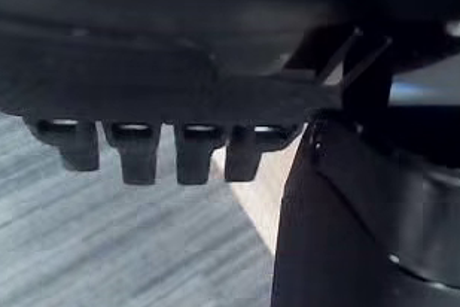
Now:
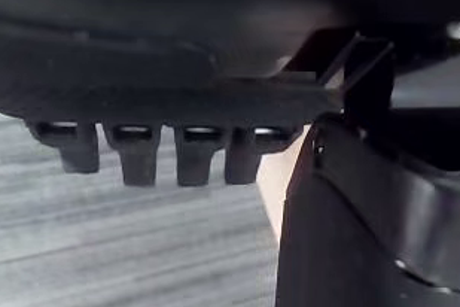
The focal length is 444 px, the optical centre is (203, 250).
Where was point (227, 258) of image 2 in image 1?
[171, 195]
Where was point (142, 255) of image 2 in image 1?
[83, 213]
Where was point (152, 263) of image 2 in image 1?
[96, 218]
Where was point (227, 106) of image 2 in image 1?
on the gripper
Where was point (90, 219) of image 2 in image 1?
[18, 189]
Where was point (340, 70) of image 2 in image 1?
on the gripper
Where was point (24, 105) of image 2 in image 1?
on the gripper
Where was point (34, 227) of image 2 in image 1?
out of view
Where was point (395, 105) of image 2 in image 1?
on the gripper
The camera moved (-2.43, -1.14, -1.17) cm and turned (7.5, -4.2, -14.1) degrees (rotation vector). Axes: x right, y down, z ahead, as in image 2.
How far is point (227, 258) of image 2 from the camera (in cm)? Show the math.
Match in image 1: (171, 195)
Lens distortion: small
Corrected for the turn = (171, 195) rotated by (-7.5, 4.2, 14.1) degrees = (211, 251)
Shift in x = 211 - 227 = -16 px
Pixels from centre = 211 - 203 = 8 px
Depth = (focal length × move right - pixels from centre × move ahead) / shift = (444 × (-2.43) - 8 × (-1.17)) / (-16) = (-1078.92 - (-9.36)) / (-16) = -1069.56 / (-16) = 66.8 cm
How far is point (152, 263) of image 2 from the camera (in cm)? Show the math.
Match in image 1: (96, 218)
Lens distortion: small
Corrected for the turn = (96, 218) rotated by (-7.5, 4.2, 14.1) degrees = (134, 255)
Shift in x = 134 - 152 = -18 px
Pixels from centre = 134 - 203 = -69 px
Depth = (focal length × move right - pixels from centre × move ahead) / shift = (444 × (-2.43) - (-69) × (-1.17)) / (-18) = (-1078.92 - 80.73) / (-18) = -1159.65 / (-18) = 64.4 cm
